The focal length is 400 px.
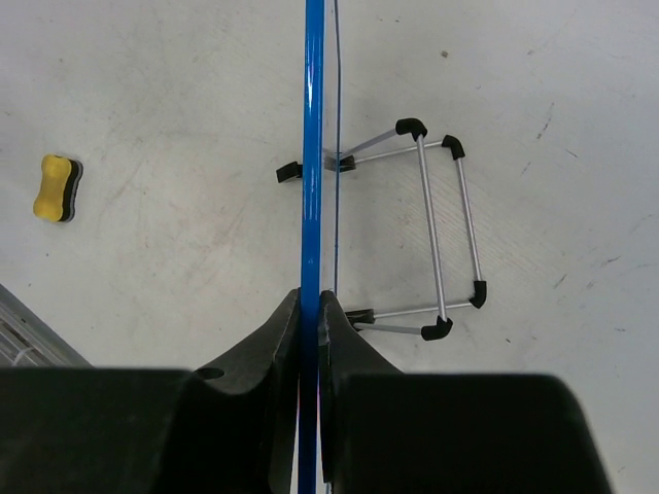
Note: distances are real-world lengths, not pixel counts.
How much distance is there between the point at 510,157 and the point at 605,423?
0.818 feet

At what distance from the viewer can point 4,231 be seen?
481 mm

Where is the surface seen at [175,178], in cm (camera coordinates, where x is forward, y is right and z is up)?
(43.1, -16.5, 8.0)

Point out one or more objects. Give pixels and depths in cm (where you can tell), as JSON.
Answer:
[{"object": "whiteboard", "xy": [312, 154], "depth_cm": 12.3}, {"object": "wire stand", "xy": [434, 237]}]

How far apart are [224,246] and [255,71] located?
0.182 metres

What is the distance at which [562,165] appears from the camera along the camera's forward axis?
1.157 ft

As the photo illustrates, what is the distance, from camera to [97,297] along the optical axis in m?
0.456

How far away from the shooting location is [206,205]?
16.70 inches

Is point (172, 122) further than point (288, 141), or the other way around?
point (172, 122)

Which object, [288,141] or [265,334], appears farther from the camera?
[288,141]

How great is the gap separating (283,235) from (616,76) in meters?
0.327

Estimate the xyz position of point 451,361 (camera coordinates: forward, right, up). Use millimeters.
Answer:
(377, 114, -102)

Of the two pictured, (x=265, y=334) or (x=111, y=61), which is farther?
(x=111, y=61)

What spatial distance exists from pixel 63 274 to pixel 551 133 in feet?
1.754

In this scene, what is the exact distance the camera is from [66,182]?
1.445 ft

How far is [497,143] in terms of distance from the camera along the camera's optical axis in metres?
0.363

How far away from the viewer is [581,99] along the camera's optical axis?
34.8 cm

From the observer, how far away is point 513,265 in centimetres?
36.4
